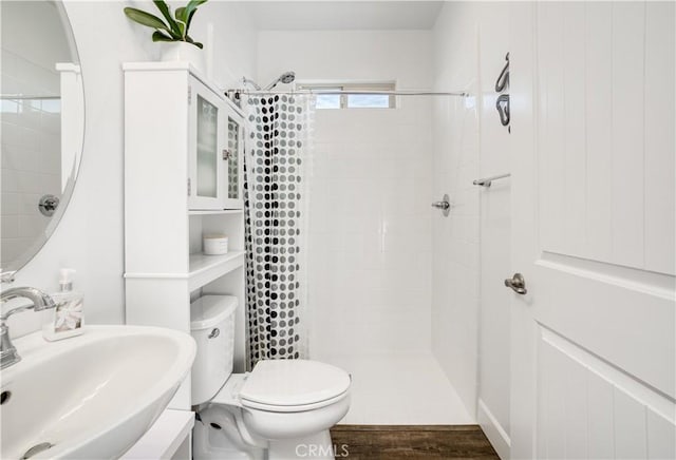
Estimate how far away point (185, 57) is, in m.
1.234
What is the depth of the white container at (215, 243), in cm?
165.3
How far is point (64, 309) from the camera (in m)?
0.852
